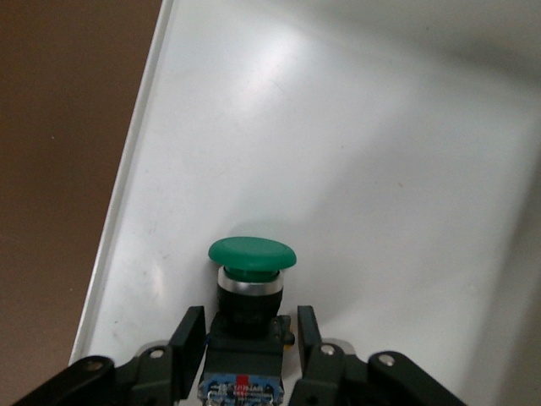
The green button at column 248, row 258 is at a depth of 13.6 cm.
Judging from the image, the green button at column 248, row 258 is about 3.7 cm long.
